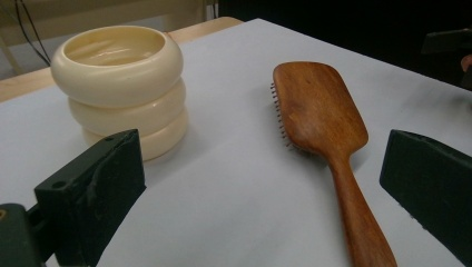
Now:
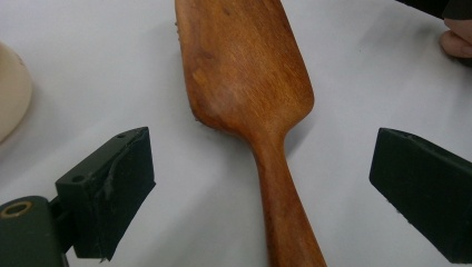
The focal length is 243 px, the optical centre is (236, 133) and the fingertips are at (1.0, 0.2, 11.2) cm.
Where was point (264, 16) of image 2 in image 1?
[331, 84]
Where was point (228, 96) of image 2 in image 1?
[313, 128]
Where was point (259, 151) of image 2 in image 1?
[333, 162]
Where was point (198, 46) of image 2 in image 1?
[291, 100]
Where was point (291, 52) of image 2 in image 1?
[350, 106]
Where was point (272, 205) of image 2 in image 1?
[344, 194]
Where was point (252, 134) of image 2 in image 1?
[328, 151]
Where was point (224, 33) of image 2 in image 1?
[307, 93]
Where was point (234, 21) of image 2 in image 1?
[313, 87]
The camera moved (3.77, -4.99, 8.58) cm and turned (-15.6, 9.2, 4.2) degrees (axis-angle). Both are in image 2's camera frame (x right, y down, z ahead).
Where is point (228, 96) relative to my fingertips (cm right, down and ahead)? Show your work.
Same point in image 1: (313, 128)
Lens distortion: small
Corrected for the turn = (313, 128) rotated by (15.6, -9.2, -4.2) degrees = (271, 57)
Parallax in x = 271 - 228 = 43 px
Pixels from centre = 271 - 236 = 35 px
Depth = (focal length * move right - pixels from centre * move ahead) / parallax = (243 * 3.77 - 35 * 8.58) / 43 = (916.11 - 300.3) / 43 = 615.81 / 43 = 14.3 cm
Right of the camera = (x - centre x) * depth / focal length = (228 - 236) * 14.3 / 243 = -0.5 cm
Down from the camera = (y - centre y) * depth / focal length = (96 - 133) * 14.3 / 243 = -2.2 cm
Offset = (right, down, depth) - fingertips = (-0.5, -2.2, 14.3) - (1.0, 0.2, 11.2) = (-1.5, -2.4, 3.1) cm
Would the fingertips close on that exact spot? no
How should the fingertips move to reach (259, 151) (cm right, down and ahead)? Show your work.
Same point in image 1: (333, 162)
Lens distortion: small
Corrected for the turn = (333, 162) rotated by (15.6, -9.2, -4.2) degrees = (290, 90)
Parallax in y = 90 - 151 = -61 px
Pixels from centre = 90 - 133 = -43 px
Depth = (focal length * move down - pixels from centre * move ahead) / parallax = (243 * (-4.99) - (-43) * 8.58) / (-61) = (-1212.57 - (-368.94)) / (-61) = -843.63 / (-61) = 13.8 cm
Right of the camera = (x - centre x) * depth / focal length = (259 - 236) * 13.8 / 243 = 1.3 cm
Down from the camera = (y - centre y) * depth / focal length = (151 - 133) * 13.8 / 243 = 1.0 cm
Offset = (right, down, depth) - fingertips = (1.3, 1.0, 13.8) - (1.0, 0.2, 11.2) = (0.3, 0.8, 2.6) cm
Would the fingertips close on that exact spot? no
